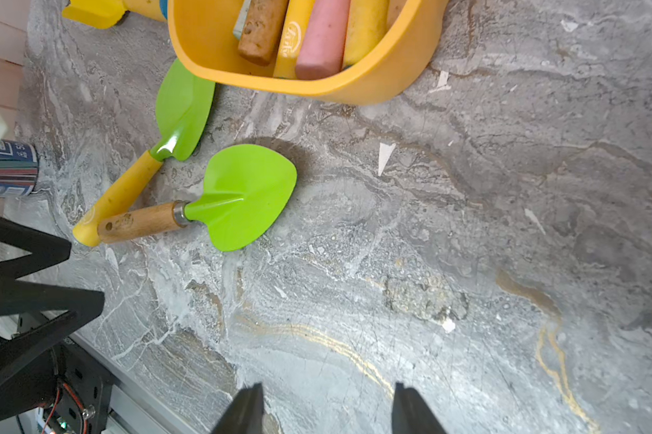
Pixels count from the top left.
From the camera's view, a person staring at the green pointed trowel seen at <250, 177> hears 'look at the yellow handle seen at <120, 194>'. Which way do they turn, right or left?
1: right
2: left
2

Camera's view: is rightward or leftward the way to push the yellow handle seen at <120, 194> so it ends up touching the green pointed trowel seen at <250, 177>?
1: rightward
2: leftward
1

